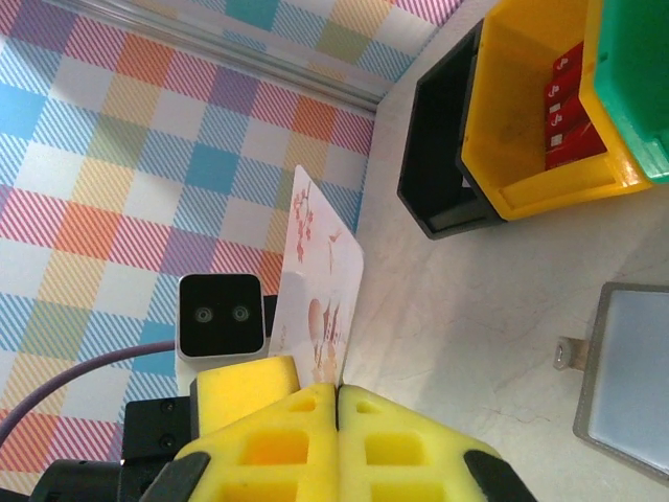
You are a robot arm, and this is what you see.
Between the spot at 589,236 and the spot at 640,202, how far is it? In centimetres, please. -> ~4.0 centimetres
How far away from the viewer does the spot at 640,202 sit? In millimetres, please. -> ~269 millimetres
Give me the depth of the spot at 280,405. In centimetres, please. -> ~7.9 centimetres
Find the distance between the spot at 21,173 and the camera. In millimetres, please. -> ~699 millimetres
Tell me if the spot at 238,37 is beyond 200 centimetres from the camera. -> no
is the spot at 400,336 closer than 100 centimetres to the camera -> yes
